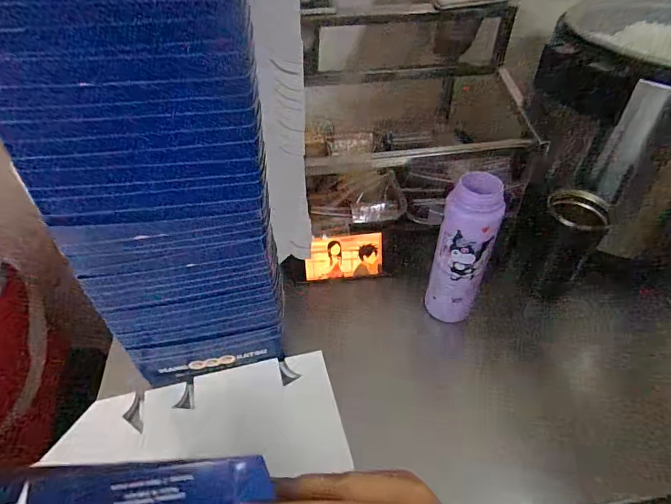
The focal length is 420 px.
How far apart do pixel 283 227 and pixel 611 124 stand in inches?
19.29

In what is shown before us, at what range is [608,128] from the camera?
0.605 meters

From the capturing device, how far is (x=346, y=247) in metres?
0.660

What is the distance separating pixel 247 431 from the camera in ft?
1.666

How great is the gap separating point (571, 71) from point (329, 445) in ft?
1.947

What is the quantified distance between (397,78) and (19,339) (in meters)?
0.752

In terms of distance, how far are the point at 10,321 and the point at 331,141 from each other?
2.000 ft

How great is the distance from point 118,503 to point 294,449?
313mm

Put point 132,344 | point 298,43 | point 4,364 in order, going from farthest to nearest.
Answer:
1. point 4,364
2. point 132,344
3. point 298,43

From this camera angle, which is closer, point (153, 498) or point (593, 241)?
point (153, 498)

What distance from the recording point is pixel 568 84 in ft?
1.944

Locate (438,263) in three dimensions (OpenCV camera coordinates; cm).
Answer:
(13.7, 1.6, 56.0)

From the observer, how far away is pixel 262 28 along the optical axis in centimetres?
39.8

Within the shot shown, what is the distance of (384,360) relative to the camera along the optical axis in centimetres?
72.6

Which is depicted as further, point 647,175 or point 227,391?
point 647,175

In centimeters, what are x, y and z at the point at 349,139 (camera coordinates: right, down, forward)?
(2.7, -20.7, 78.3)

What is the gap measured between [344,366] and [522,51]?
2.204 ft

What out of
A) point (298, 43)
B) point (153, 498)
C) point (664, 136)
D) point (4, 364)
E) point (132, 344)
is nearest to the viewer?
point (153, 498)

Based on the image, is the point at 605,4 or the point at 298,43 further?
the point at 605,4

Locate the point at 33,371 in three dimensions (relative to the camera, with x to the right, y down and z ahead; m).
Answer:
(-0.494, 0.195, 0.702)

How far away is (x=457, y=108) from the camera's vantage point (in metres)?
0.685

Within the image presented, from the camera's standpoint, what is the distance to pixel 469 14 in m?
0.626

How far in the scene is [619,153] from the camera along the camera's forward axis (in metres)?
0.617
